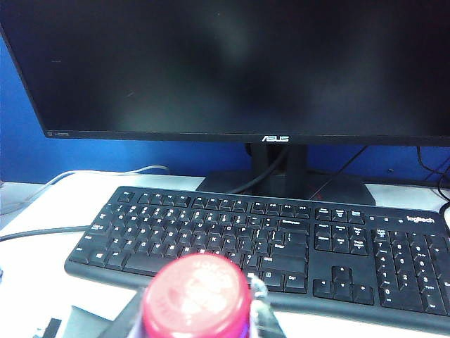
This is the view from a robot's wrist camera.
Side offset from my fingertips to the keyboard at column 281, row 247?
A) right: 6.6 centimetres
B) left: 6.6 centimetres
A

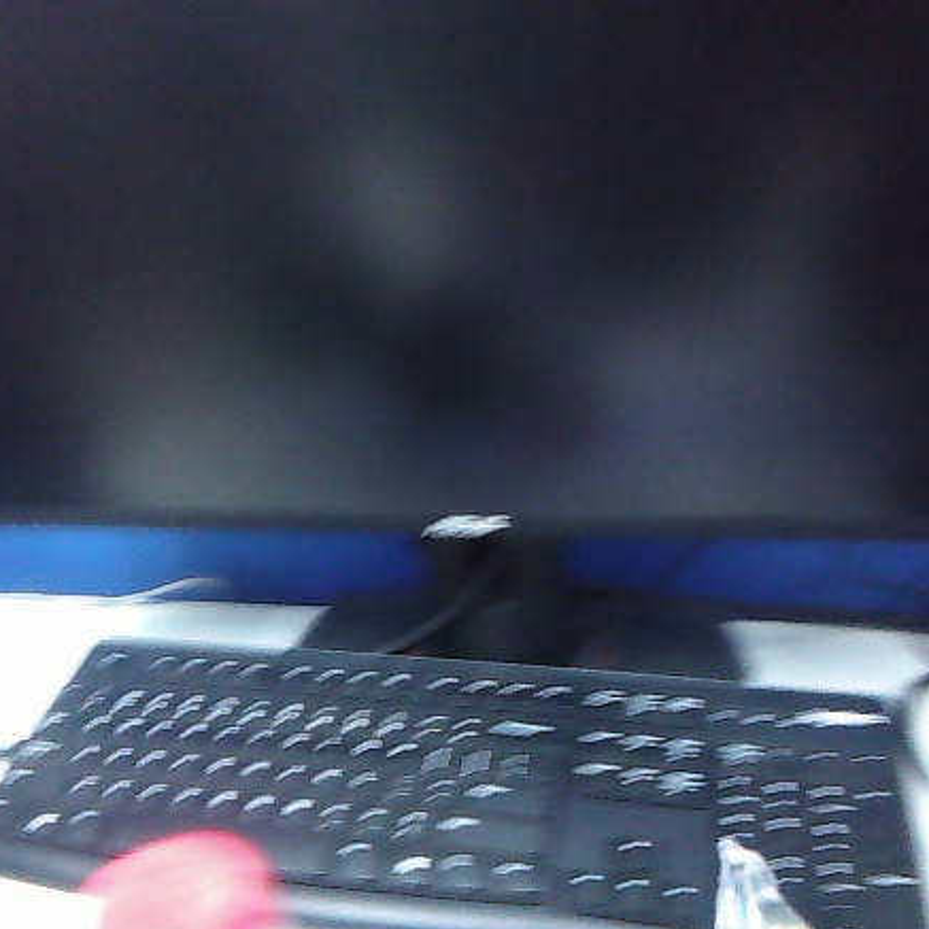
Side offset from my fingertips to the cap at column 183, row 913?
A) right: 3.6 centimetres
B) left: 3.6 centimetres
B

